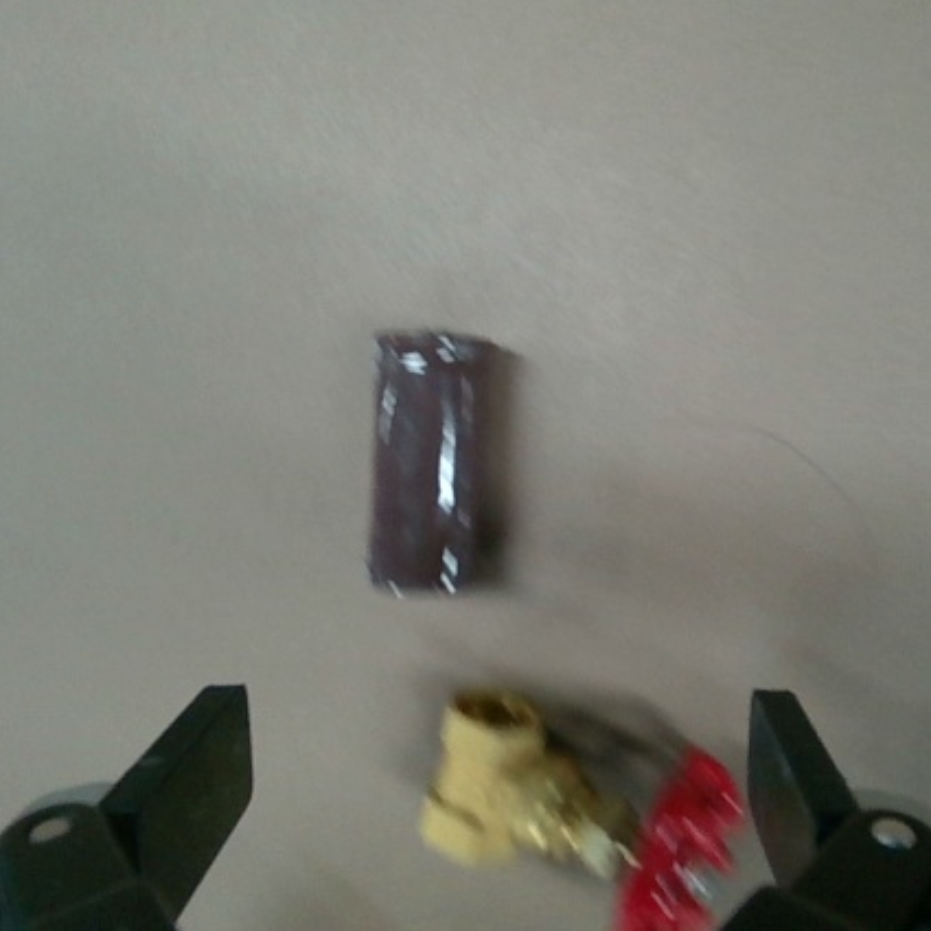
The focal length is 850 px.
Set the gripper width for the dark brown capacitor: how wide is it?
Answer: 1.1 inches.
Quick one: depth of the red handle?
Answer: 6.9 inches.
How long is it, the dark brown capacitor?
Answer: 2.5 inches.
